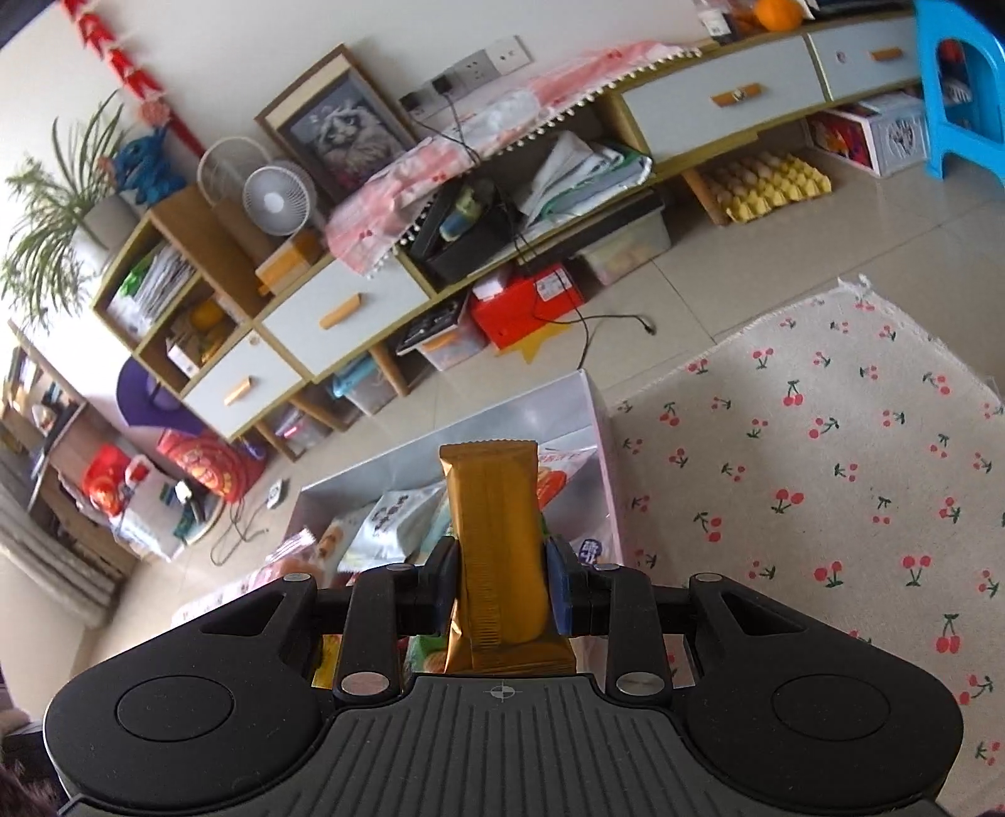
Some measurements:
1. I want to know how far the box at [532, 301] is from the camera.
roughly 0.968 m
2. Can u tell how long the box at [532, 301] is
roughly 0.218 m
